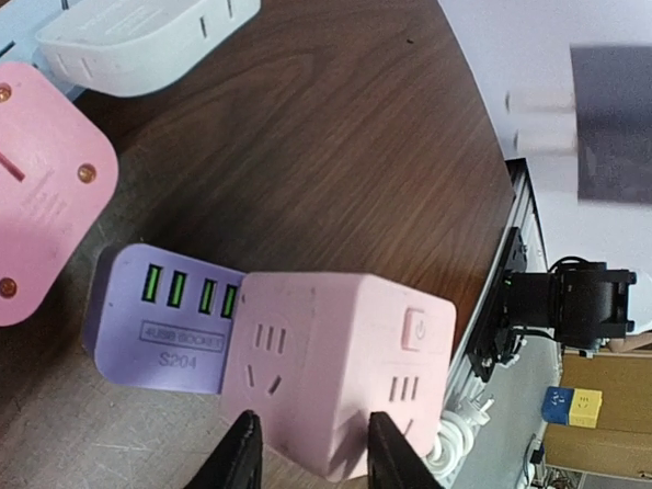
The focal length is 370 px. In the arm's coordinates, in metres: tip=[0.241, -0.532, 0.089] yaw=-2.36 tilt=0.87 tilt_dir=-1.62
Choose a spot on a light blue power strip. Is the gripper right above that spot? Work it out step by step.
Light blue power strip: pixel (20, 22)
Going straight down, the gripper lands at: (314, 428)
Gap right in the picture ≈ -0.092 m
Gap up in the picture ≈ 0.123 m
Picture right, in the arm's axes = (cos(yaw), sin(yaw)) = (cos(-2.36), sin(-2.36)) = (-0.710, -0.704)
Picture up, in the arm's axes = (-sin(yaw), cos(yaw)) = (0.704, -0.710)
Move = gap right × picture right + gap up × picture up = -0.092 × (-0.710, -0.704) + 0.123 × (0.704, -0.710) = (0.152, -0.023) m
New position = tip + move = (0.241, -0.532) + (0.152, -0.023) = (0.393, -0.555) m
Distance to move = √(0.152² + (-0.023)²) = 0.154 m
Lined up (within 0.02 m)? 0.154 ≥ 0.02, so no
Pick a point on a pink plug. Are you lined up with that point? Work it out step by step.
Pink plug: pixel (331, 349)
Going straight down, the gripper lands at: (314, 428)
Gap right in the picture ≈ 0.003 m
Gap up in the picture ≈ 0.024 m
Picture right, in the arm's axes = (cos(yaw), sin(yaw)) = (cos(-2.36), sin(-2.36)) = (-0.710, -0.704)
Picture up, in the arm's axes = (-sin(yaw), cos(yaw)) = (0.704, -0.710)
Move = gap right × picture right + gap up × picture up = 0.003 × (-0.710, -0.704) + 0.024 × (0.704, -0.710) = (0.015, -0.019) m
New position = tip + move = (0.241, -0.532) + (0.015, -0.019) = (0.256, -0.551) m
Distance to move = √(0.015² + (-0.019)²) = 0.024 m
Lined up (within 0.02 m)? 0.024 ≥ 0.02, so no
